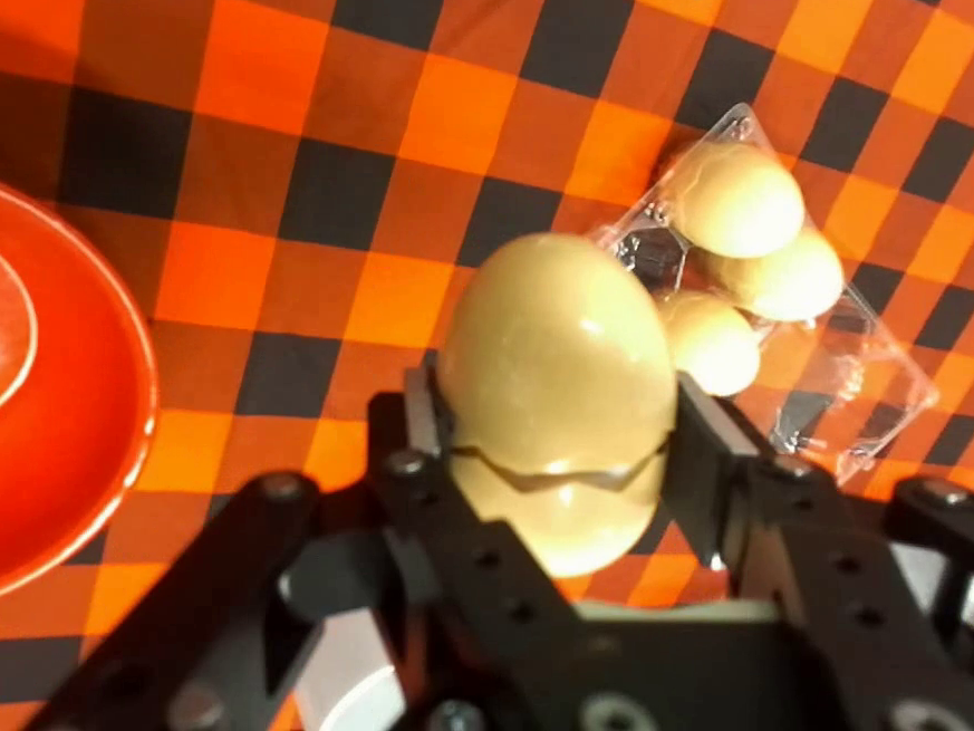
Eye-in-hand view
(1) Would you mind estimating how wide the tan egg is?
A. 4.2 cm B. 8.7 cm
Solution: A
(2) Give me a length estimate for the tan egg.
A. 3.4 cm B. 1.8 cm C. 6.5 cm
Solution: C
(3) I'm trying to tell which is farther from the camera, the tan egg or the red bowl.
A. the red bowl B. the tan egg
Solution: A
